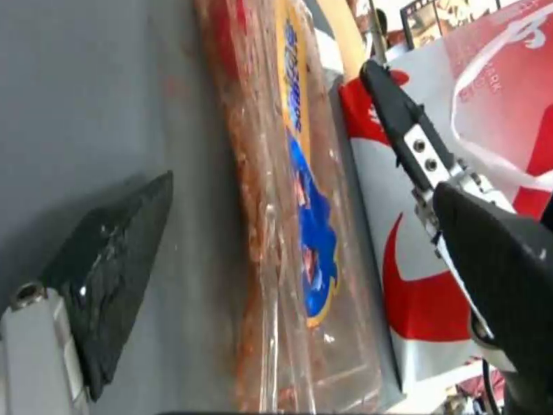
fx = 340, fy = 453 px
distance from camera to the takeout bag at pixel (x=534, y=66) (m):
0.29
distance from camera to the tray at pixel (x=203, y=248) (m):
0.14
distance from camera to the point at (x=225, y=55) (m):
0.16
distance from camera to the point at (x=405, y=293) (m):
0.36
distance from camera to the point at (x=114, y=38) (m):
0.12
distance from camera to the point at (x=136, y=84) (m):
0.13
